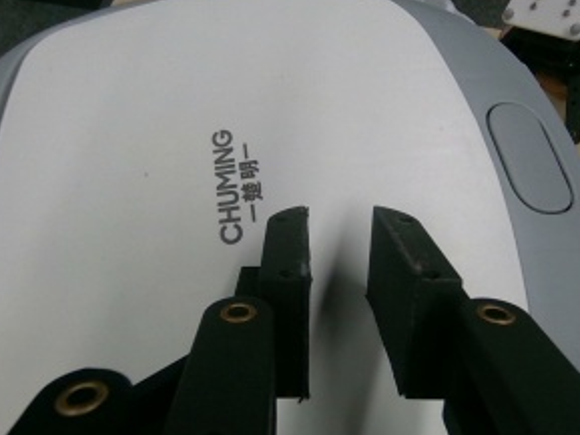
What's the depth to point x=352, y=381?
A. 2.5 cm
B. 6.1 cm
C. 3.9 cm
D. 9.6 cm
D
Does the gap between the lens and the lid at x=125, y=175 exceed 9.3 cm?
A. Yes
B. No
A
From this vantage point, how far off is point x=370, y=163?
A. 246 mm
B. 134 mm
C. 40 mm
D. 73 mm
B
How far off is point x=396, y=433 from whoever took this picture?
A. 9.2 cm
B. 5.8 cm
A
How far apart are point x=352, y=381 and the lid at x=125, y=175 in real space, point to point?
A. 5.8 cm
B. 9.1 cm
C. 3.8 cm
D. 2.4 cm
B
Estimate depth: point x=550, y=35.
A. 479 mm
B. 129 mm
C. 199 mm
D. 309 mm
D
